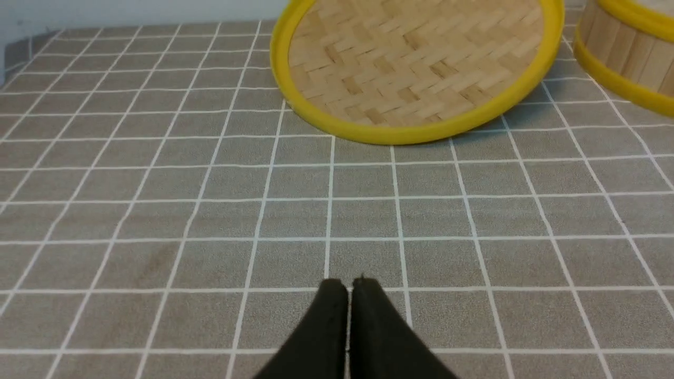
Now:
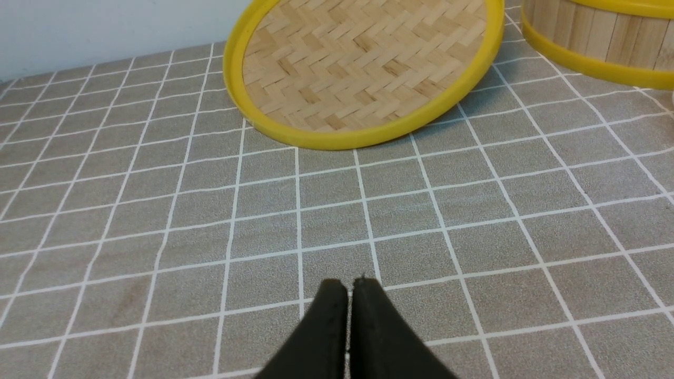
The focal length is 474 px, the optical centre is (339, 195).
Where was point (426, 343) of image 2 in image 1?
[444, 349]
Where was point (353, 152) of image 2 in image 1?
[389, 149]
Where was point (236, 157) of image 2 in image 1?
[272, 137]
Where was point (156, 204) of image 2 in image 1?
[190, 173]
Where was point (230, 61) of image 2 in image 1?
[278, 41]
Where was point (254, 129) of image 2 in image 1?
[292, 112]
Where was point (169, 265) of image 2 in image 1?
[198, 234]
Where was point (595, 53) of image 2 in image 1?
[648, 83]
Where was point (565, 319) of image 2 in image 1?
[591, 346]
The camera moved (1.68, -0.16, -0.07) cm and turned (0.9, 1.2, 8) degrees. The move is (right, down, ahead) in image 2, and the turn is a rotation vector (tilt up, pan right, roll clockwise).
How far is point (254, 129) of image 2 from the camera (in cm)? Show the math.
Same point in image 1: (292, 112)
Lens distortion: small
With the camera's turn undone = (292, 112) rotated by (-0.9, -1.2, -8) degrees = (272, 127)
Shift in x = 272 - 254 = 18 px
Pixels from centre = 272 - 339 = -67 px
Depth = (focal length * move right - pixels from centre * move ahead) / shift = (474 * 1.68 - (-67) * (-0.07)) / 18 = (796.32 - 4.69) / 18 = 791.63 / 18 = 44.0 cm
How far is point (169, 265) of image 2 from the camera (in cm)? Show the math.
Same point in image 1: (198, 234)
Lens distortion: small
With the camera's turn undone = (198, 234) rotated by (-0.9, -1.2, -8) degrees = (194, 262)
Shift in x = 194 - 169 = 25 px
Pixels from centre = 194 - 339 = -145 px
Depth = (focal length * move right - pixels from centre * move ahead) / shift = (474 * 1.68 - (-145) * (-0.07)) / 25 = (796.32 - 10.15) / 25 = 786.17 / 25 = 31.4 cm
